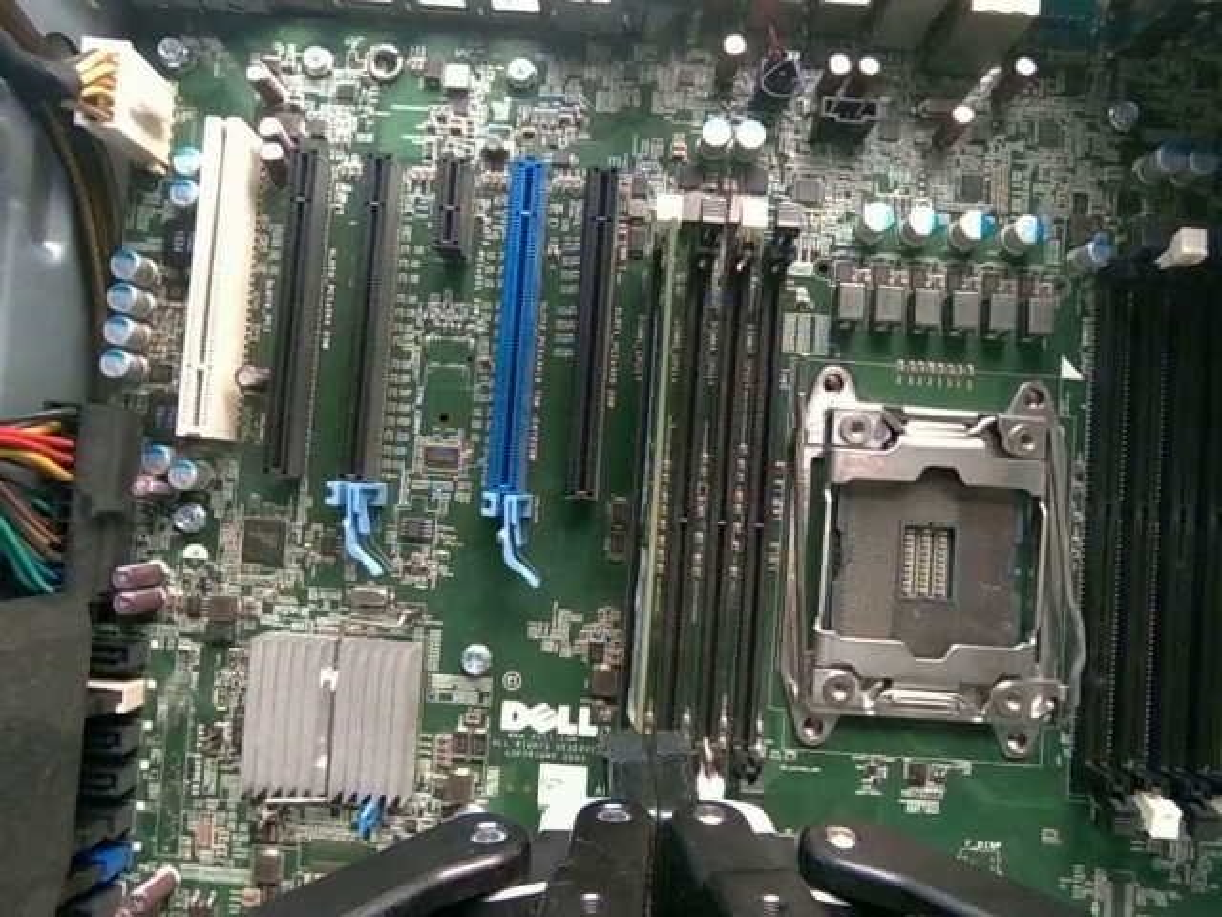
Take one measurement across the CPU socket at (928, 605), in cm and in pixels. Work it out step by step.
Real span ≈ 8.4 cm
Endpoints: (924, 719), (937, 410)
Span in the image = √((937 − 924)² + (719 − 410)²) = 309 px
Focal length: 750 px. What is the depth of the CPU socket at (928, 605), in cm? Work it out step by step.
Distance from the camera = focal length × real span / span in the image = 750 × 8.4 / 309 = 20.4 cm
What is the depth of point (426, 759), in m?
0.206
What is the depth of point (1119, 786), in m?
0.192
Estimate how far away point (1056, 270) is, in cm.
21.0
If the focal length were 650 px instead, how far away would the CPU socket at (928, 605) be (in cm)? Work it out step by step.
Distance from the camera = focal length × real span / span in the image = 650 × 8.4 / 309 = 17.7 cm
